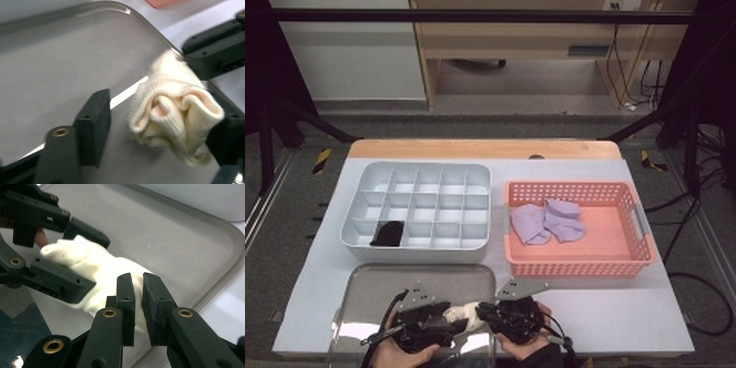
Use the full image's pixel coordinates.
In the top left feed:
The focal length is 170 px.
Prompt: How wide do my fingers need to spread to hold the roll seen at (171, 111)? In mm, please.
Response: My estimate is 39 millimetres.

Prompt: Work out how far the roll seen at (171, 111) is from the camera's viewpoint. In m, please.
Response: 0.072 metres.

